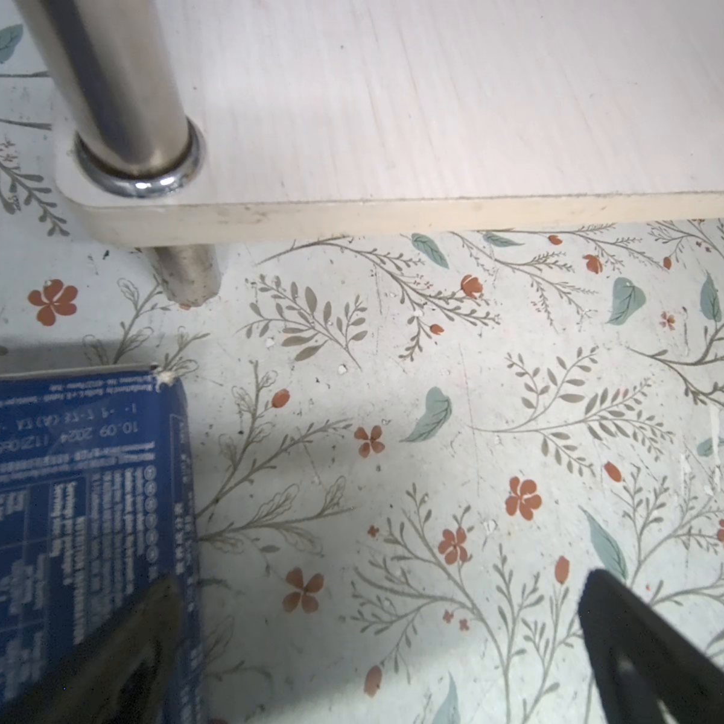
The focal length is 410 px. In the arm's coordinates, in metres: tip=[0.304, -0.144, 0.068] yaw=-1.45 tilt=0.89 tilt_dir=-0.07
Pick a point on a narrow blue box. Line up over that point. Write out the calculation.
Narrow blue box: at (8, 520)
Where the gripper would land: (346, 575)
Gap right in the picture ≈ -0.090 m
Gap up in the picture ≈ 0.015 m
Picture right, in the arm's axes = (cos(yaw), sin(yaw)) = (cos(-1.45), sin(-1.45)) = (0.121, -0.993)
Picture up, in the arm's axes = (-sin(yaw), cos(yaw)) = (0.993, 0.121)
Move = gap right · picture right + gap up · picture up = -0.090 · (0.121, -0.993) + 0.015 · (0.993, 0.121) = (0.004, 0.091) m
New position = tip + move = (0.304, -0.144) + (0.004, 0.091) = (0.308, -0.053) m
Distance to move = √(0.004² + 0.091²) = 0.091 m
Lined up to begin with (within 0.02 m)? 0.091 ≥ 0.02, so no
